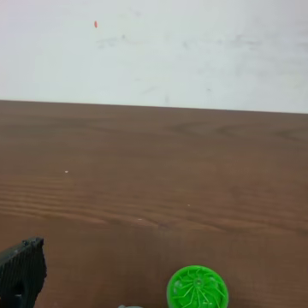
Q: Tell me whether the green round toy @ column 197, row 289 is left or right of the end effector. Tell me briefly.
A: Right, that's it.
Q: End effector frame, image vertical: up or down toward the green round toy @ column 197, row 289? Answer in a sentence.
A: Nudge it down.
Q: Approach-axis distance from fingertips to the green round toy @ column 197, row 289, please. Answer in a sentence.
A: I'd say 86 millimeters.
